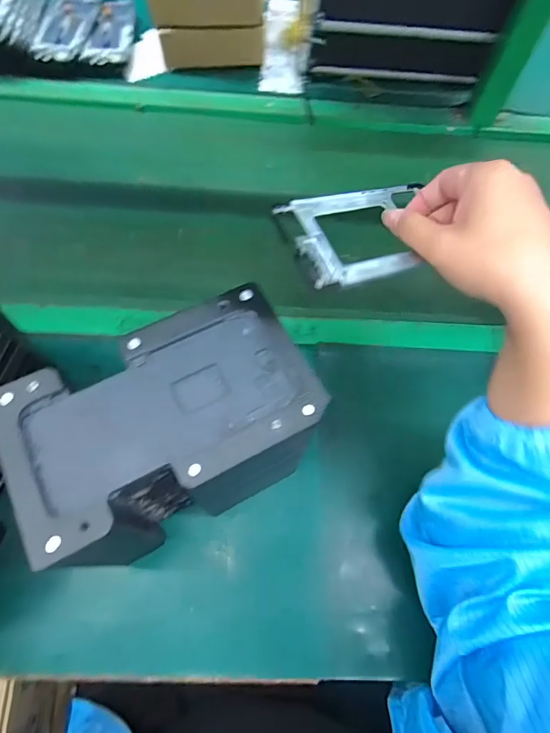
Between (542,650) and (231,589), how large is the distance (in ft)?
0.760

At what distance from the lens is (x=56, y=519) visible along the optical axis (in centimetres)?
23.4

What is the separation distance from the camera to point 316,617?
0.373m

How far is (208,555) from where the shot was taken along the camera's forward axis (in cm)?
37.7

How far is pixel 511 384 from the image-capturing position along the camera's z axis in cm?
27.2

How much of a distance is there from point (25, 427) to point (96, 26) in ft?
2.364

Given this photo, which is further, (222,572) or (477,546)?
(222,572)

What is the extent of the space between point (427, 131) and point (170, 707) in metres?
0.844

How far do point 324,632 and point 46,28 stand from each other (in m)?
0.882

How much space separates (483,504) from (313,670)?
0.205 m

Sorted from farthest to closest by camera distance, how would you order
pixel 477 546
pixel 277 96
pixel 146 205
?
pixel 146 205 > pixel 277 96 > pixel 477 546

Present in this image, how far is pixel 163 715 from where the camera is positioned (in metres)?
0.452

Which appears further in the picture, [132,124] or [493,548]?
[132,124]

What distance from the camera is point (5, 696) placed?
0.457 m

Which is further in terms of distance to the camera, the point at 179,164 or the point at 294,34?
the point at 179,164

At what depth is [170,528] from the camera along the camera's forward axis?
1.252 ft

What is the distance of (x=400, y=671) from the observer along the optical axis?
1.158 feet

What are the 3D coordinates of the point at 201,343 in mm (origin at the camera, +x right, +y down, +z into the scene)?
(-50, -16, 288)

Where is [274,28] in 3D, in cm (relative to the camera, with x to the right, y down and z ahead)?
(-0.2, -59.1, 73.9)

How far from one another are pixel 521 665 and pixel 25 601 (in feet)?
1.220

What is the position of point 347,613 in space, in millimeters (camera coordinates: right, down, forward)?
(64, 219, 375)

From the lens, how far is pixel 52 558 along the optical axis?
0.734ft

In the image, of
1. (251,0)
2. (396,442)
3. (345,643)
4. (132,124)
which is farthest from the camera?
(132,124)
